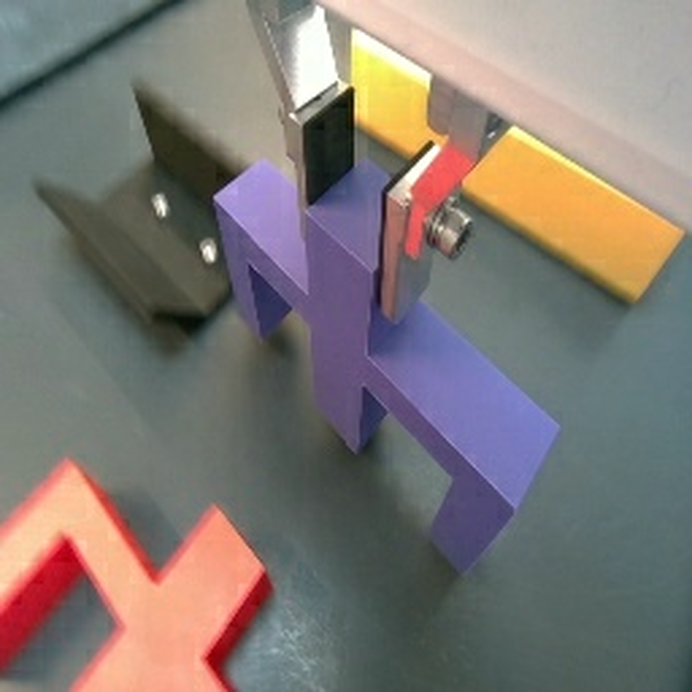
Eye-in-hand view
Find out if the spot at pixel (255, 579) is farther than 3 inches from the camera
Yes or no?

yes

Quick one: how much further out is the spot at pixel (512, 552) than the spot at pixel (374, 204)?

2.0 inches

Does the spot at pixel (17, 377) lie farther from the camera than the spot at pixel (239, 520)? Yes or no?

yes

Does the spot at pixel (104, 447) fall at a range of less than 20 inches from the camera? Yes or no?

yes

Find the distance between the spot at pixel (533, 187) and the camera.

10.6 inches

